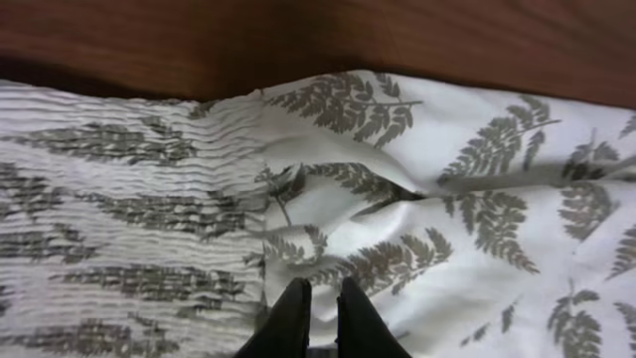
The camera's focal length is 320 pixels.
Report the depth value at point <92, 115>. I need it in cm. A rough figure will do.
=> 16 centimetres.
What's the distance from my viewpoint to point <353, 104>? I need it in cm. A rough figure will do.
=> Approximately 20 centimetres.
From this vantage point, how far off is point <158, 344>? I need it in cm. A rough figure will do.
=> Estimated at 18 centimetres.
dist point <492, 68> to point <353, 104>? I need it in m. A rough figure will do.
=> I'd say 0.11 metres.
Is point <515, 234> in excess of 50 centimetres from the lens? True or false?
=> false
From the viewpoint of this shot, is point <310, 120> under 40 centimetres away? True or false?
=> true
